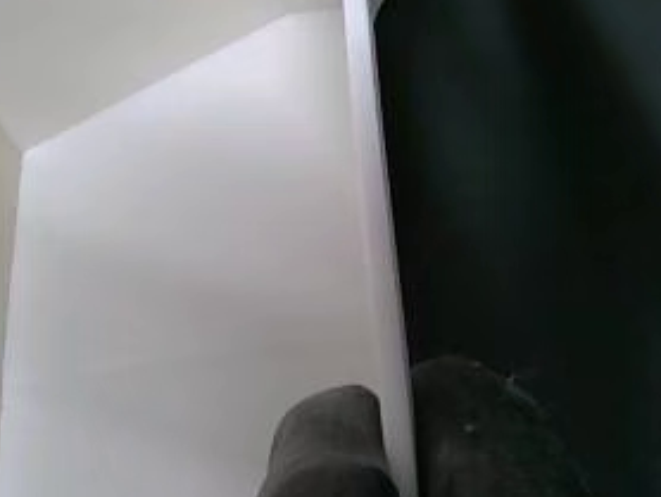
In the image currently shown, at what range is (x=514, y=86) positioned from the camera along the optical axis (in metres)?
0.14

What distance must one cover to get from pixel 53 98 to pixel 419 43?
0.06 meters

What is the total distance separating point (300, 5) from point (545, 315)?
0.07 meters

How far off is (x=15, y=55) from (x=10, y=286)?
3.5 cm

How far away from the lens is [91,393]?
0.14 metres

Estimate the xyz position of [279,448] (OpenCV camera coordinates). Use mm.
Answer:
(-4, 16, 78)

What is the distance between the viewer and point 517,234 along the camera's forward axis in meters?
0.12

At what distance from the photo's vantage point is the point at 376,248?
0.09 metres

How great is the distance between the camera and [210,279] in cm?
14.3

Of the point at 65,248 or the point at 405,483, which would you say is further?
the point at 65,248

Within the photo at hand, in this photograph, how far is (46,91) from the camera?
0.16 metres

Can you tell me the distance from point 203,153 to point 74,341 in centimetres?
3.5

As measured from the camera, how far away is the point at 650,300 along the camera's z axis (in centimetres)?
11.6

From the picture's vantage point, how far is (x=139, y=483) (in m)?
0.13

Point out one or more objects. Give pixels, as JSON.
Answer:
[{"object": "tabletop", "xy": [364, 243]}]

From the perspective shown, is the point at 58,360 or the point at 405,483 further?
the point at 58,360

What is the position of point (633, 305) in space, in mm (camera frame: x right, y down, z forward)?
(36, 7, 116)

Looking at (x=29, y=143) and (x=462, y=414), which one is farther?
(x=29, y=143)
